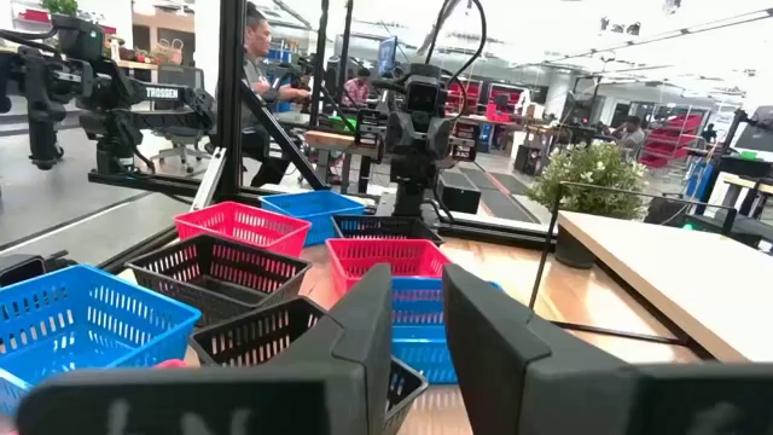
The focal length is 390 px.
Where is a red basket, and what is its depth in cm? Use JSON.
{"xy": [234, 221], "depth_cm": 60.0}
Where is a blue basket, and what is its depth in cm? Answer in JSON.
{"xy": [312, 203], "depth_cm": 71.8}
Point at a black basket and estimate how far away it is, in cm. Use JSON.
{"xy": [213, 272], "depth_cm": 48.4}
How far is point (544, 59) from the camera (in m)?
3.658
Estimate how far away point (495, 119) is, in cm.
368.8
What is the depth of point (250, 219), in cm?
59.2
